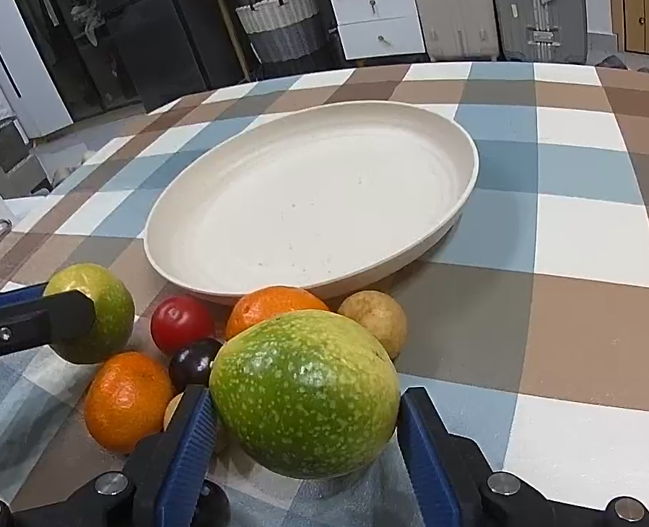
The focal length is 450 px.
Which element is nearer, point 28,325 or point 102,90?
point 28,325

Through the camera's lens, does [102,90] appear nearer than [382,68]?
No

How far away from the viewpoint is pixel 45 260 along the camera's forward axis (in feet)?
1.101

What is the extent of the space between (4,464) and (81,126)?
12.508 feet

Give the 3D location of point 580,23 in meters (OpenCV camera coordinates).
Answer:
(1.106, -1.049, 1.474)

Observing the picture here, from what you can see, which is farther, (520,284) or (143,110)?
(143,110)

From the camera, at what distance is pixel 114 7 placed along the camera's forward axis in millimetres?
2022

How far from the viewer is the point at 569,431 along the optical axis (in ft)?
0.433

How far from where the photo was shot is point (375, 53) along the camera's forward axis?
6.090ft

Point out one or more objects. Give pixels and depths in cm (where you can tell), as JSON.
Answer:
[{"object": "tan fruit", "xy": [375, 320]}, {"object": "dark plum", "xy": [194, 361], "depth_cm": 17.3}, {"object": "greener speckled fruit", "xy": [308, 391], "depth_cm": 10.3}, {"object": "red plum", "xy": [180, 320], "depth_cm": 18.4}]

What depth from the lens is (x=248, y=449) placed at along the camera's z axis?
0.110 metres

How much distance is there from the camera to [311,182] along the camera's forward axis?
11.61 inches

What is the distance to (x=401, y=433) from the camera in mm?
111

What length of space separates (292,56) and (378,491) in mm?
2160

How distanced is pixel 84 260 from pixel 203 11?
7.233 feet

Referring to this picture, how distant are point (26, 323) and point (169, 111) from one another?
49.1 centimetres

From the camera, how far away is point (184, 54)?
2.105 m

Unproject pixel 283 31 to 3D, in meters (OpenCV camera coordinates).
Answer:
(-0.184, -1.106, 1.896)
